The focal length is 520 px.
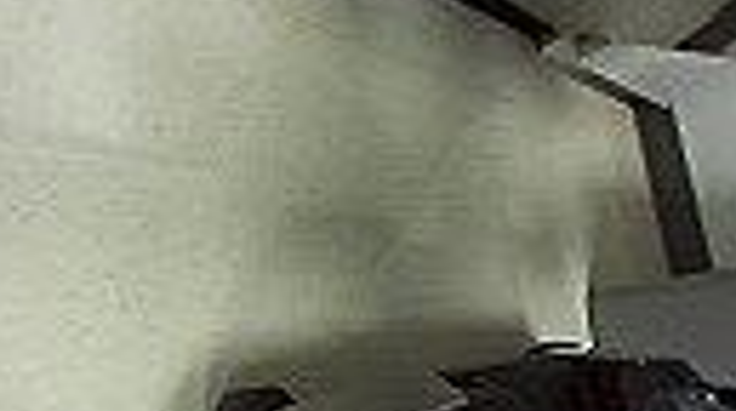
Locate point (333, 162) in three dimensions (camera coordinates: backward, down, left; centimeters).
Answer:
(-83.8, -6.9, 5.6)

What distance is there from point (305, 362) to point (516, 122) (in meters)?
0.784

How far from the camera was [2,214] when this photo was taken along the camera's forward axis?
548 millimetres

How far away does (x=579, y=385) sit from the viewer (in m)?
0.661

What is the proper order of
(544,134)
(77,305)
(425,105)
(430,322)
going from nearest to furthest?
(77,305) < (430,322) < (425,105) < (544,134)

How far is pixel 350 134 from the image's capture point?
880 mm

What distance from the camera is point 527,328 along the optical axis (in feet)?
3.329

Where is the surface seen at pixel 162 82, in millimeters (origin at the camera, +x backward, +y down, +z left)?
(-698, -165, 277)

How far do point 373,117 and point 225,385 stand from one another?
1.686 feet

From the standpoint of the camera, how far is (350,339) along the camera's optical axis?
0.756 m

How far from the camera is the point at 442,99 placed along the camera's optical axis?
105.9 centimetres

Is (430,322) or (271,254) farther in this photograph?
(430,322)

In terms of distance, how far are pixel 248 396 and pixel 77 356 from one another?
0.193 metres

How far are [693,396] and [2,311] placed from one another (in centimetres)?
86.6

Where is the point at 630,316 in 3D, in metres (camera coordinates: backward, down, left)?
(-1.122, 0.239, -0.561)

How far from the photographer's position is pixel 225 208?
699mm

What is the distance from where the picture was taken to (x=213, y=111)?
732 millimetres

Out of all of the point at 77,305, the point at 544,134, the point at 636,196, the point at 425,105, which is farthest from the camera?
the point at 636,196

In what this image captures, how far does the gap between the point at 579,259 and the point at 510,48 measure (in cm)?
53.4

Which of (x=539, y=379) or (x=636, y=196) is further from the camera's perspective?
(x=636, y=196)

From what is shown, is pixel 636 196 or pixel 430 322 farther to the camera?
pixel 636 196

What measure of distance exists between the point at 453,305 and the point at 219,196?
0.450 meters

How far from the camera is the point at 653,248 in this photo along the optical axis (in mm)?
1450
